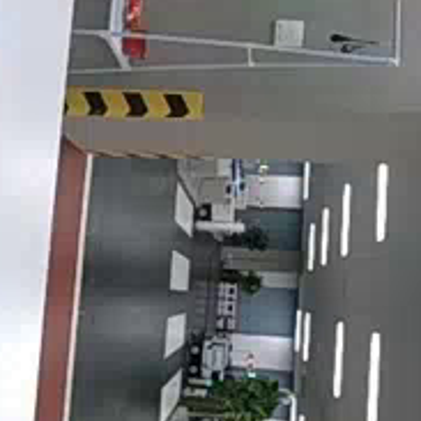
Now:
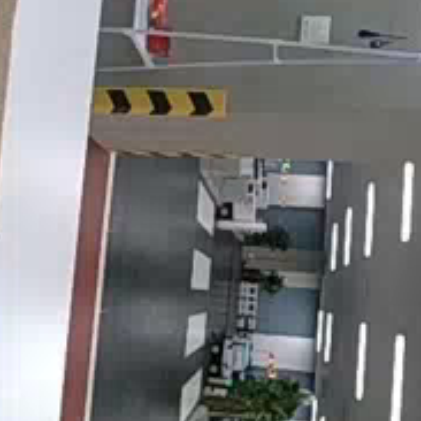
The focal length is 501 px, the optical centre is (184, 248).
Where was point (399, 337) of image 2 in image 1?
[375, 335]
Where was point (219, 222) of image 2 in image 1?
[198, 222]
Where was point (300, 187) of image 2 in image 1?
[278, 188]
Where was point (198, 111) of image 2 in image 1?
[175, 113]
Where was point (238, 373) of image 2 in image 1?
[217, 374]
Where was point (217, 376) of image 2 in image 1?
[197, 376]
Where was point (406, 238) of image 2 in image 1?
[380, 238]
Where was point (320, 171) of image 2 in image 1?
[298, 172]
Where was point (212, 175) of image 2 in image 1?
[190, 177]
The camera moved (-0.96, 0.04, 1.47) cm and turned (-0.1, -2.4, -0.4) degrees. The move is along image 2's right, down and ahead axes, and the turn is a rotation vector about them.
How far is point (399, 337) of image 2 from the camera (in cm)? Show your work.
Match in image 1: (375, 335)
Lens distortion: small
Corrected for the turn = (375, 335) rotated by (0.1, 2.4, 0.4) degrees = (399, 337)
Shift in x = 399 - 399 = 0 px, too small to triangulate
Estimated depth ≈ 612.3 cm
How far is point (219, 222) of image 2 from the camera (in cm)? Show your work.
Match in image 1: (198, 222)
Lens distortion: small
Corrected for the turn = (198, 222) rotated by (0.1, 2.4, 0.4) degrees = (219, 221)
Shift in y = 221 - 222 = -1 px, too small to triangulate
Estimated depth ≈ 893.4 cm
